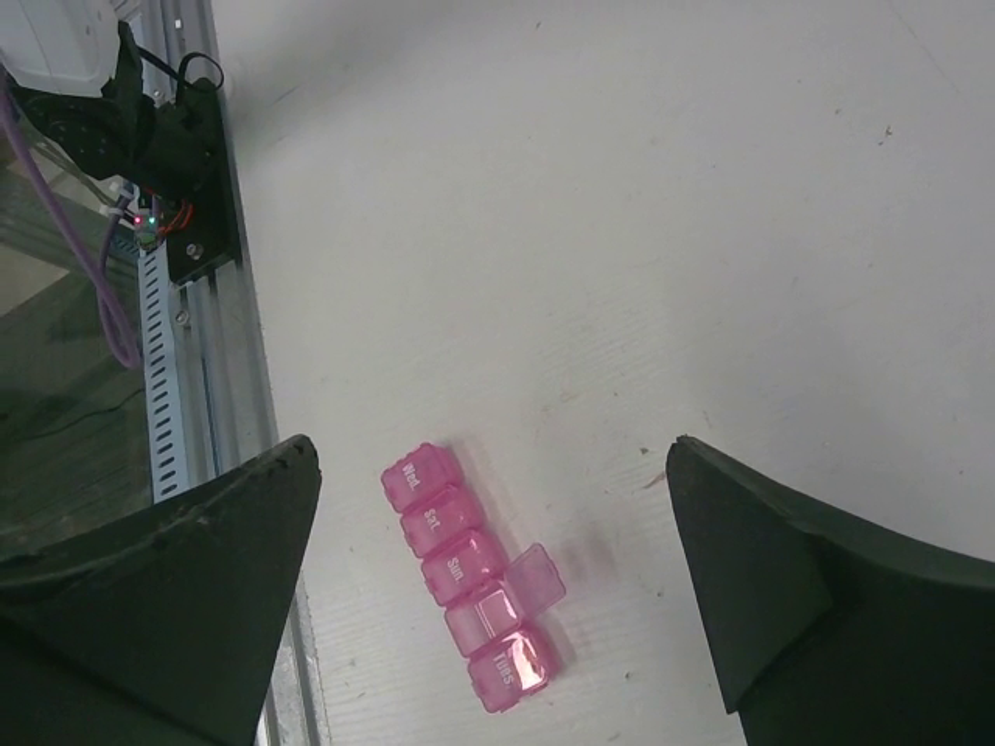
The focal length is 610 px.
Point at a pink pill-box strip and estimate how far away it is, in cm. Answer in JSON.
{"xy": [492, 597], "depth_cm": 31.3}
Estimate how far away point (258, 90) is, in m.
0.523
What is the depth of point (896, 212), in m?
0.299
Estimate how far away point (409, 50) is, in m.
0.462
